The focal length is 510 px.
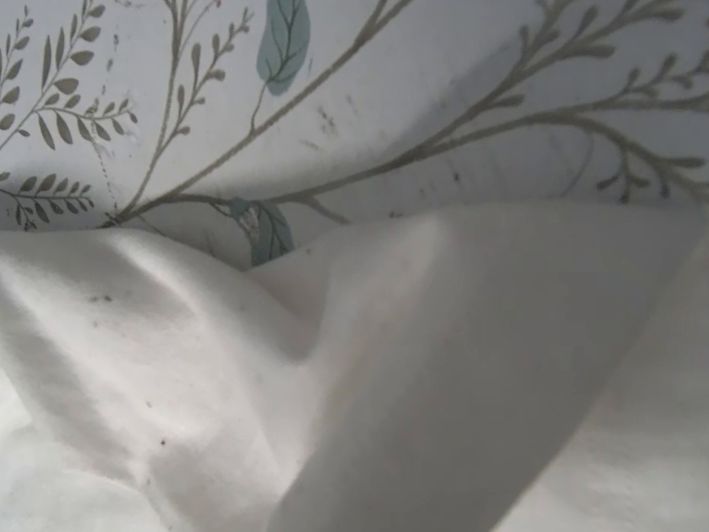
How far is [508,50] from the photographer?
0.112 metres

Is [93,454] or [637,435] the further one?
[93,454]

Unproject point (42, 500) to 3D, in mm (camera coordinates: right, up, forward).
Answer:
(-123, -86, 182)

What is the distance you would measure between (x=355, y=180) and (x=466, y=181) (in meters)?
0.026

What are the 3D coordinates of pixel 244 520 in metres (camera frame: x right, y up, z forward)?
(-0.033, -0.070, 0.142)

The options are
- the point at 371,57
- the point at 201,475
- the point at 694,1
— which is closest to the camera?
the point at 694,1

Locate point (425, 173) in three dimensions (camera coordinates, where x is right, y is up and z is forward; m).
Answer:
(0.015, 0.019, 0.119)

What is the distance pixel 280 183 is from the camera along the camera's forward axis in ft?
0.441

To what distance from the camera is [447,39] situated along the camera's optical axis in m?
0.116

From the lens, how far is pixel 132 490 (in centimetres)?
16.2

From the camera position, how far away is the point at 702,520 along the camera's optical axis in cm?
10.1

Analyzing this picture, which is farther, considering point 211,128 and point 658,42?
point 211,128

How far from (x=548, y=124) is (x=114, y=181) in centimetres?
12.3

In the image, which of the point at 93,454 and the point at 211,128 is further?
the point at 93,454

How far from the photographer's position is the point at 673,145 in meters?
0.101

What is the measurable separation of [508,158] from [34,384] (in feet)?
0.530

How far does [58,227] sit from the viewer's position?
171 millimetres

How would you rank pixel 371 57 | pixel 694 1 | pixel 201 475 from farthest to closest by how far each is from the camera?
pixel 201 475 → pixel 371 57 → pixel 694 1

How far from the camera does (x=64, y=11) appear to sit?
0.530 feet

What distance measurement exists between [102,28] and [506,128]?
122mm

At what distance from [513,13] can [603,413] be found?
77 millimetres

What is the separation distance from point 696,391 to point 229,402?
10.8cm

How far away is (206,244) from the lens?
14.5 centimetres
